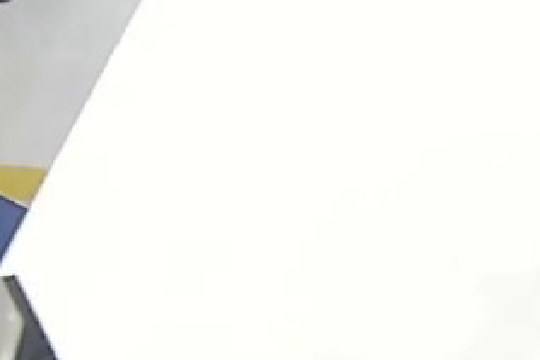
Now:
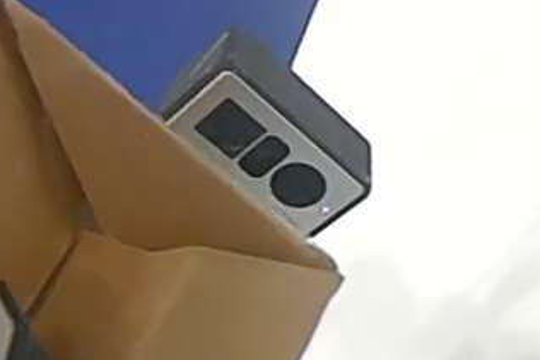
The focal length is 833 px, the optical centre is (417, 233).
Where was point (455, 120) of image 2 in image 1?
out of view
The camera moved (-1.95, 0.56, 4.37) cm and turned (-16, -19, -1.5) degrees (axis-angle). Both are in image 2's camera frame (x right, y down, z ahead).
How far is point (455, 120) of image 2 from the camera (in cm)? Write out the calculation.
Match in image 1: out of view, so can't triangulate
Depth: about 51.0 cm
